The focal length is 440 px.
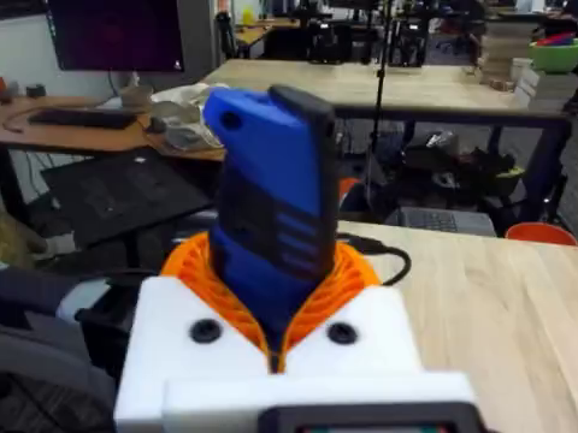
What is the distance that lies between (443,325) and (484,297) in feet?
0.35

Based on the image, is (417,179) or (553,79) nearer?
(553,79)

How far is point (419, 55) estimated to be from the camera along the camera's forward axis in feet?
7.81

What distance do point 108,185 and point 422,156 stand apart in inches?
60.18

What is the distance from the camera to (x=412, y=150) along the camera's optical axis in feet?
6.85

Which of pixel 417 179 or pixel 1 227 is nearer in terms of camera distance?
pixel 1 227

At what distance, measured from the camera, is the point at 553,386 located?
1.911 ft

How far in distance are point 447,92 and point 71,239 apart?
1.80 m

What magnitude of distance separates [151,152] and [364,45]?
2.18 meters

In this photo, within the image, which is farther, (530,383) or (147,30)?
(147,30)

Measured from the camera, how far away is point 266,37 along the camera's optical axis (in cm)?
373.5

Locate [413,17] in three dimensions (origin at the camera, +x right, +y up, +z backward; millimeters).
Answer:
(640, 1030, -2297)

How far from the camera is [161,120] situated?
4.716ft

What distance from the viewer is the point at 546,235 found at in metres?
1.04

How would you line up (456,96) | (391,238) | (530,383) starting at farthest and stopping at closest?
(456,96), (391,238), (530,383)

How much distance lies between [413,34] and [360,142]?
0.94 metres

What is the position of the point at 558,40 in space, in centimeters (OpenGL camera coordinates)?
(111.2, 73.3, -188.3)

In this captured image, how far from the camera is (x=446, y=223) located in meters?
1.08

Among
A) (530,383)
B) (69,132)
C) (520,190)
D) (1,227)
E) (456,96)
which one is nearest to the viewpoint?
(530,383)

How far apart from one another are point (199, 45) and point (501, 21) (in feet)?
5.55

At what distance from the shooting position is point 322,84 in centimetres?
219.5

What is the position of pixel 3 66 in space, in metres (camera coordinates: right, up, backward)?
(-1.383, 0.727, -2.041)

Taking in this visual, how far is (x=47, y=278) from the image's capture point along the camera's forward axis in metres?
0.41
